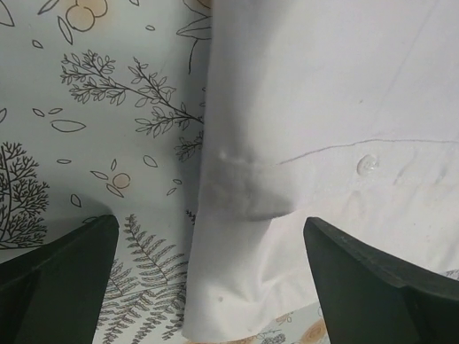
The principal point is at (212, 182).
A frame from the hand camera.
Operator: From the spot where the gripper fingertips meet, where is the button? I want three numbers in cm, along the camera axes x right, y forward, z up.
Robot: (9.5, 5.8, 2.9)
